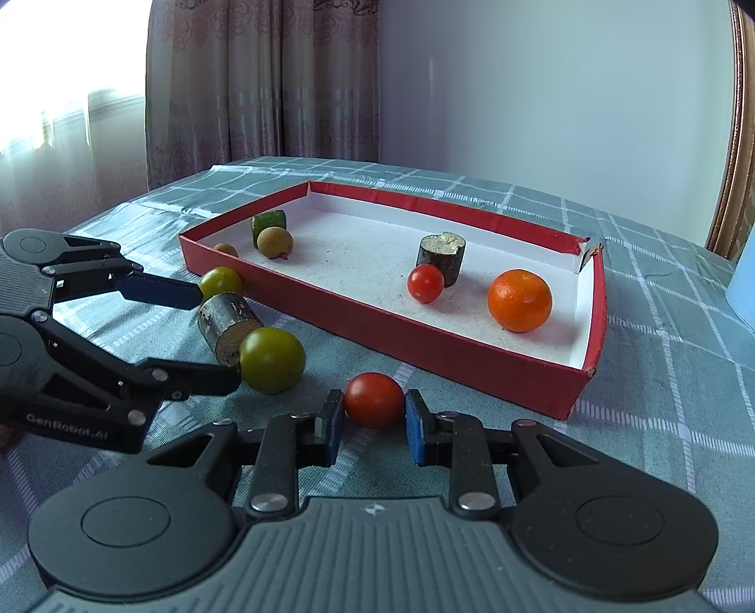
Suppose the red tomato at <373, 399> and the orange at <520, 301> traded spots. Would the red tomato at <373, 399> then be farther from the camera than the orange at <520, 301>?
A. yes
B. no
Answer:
A
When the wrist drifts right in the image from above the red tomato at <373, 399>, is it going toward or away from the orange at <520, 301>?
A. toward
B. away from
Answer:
A
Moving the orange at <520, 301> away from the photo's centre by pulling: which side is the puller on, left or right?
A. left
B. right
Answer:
B
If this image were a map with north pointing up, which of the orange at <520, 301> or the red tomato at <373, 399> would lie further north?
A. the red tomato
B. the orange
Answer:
B
